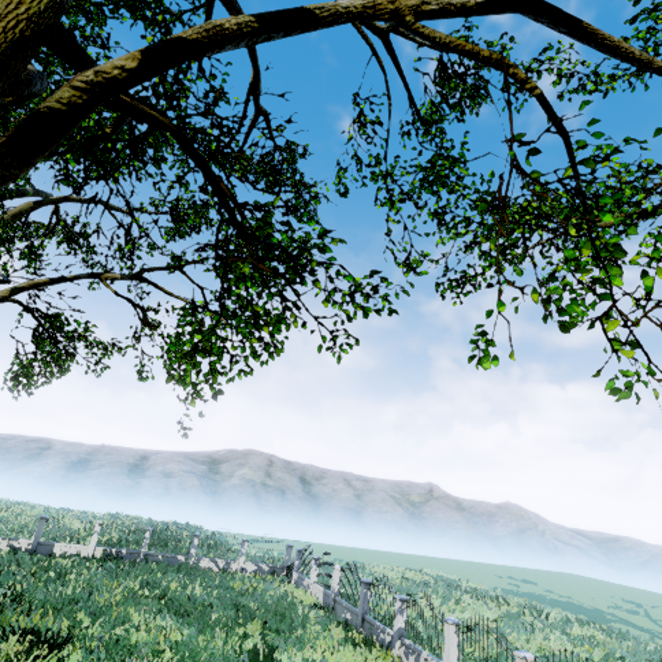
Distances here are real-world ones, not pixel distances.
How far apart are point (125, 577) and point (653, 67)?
89.3ft

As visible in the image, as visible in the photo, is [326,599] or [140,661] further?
[326,599]

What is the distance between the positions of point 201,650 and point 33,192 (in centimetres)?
2709

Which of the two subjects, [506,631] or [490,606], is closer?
[506,631]

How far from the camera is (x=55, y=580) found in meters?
20.2

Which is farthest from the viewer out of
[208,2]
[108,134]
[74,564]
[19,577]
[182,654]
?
[74,564]

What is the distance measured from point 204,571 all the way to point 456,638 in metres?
17.4

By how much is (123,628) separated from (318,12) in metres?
19.6

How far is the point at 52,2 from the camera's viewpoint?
574cm

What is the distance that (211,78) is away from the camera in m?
12.8

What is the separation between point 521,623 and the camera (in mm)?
27321

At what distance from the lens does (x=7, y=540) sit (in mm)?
25464

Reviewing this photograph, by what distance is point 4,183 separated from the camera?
5288 millimetres

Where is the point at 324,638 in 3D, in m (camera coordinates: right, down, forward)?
(-0.24, 12.56, 18.20)

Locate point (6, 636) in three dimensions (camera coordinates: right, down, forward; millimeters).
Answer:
(-9602, 9021, 13194)

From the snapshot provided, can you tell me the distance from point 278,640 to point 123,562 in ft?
48.0

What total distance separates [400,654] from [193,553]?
54.7 ft

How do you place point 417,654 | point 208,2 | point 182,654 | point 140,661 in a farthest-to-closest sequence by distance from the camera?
point 417,654 → point 182,654 → point 140,661 → point 208,2

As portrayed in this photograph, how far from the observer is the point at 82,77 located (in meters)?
5.39

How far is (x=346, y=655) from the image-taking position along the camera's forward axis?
1580cm

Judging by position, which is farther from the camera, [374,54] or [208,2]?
[374,54]

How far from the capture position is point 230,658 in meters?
14.1

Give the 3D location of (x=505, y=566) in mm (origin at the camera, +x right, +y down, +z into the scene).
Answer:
(28867, 38909, 72983)
